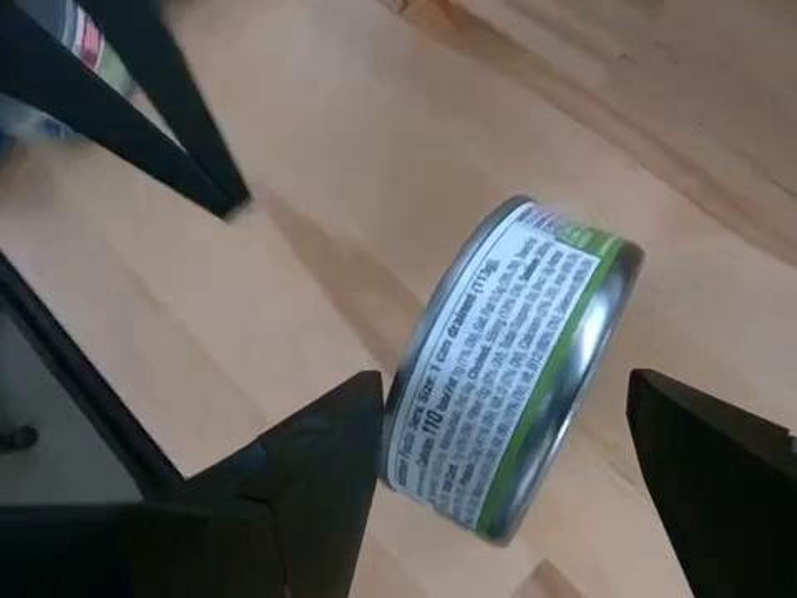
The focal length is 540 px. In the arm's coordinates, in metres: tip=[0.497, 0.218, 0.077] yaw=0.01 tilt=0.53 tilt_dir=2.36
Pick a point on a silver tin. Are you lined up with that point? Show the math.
Silver tin: at (542, 437)
Spot straight below the gripper: (512, 392)
Offset right in the image ~ 0.007 m
Offset up in the image ~ -0.008 m
Image right, in the arm's axes = (cos(yaw), sin(yaw)) = (cos(0.01), sin(0.01)) = (1.000, 0.010)
Image up, in the arm's axes = (-sin(yaw), cos(yaw)) = (-0.010, 1.000)
Move = offset right * image right + offset up * image up = 0.007 * (1.000, 0.010) + (-0.008) * (-0.010, 1.000) = (0.007, -0.008) m
Goal = tip + move = (0.497, 0.218) + (0.007, -0.008) = (0.504, 0.210) m
Distance to move = sqrt(0.007**2 + (-0.008)**2) = 0.011 m
Lined up (within 0.02 m)? 0.011 < 0.02, so yes
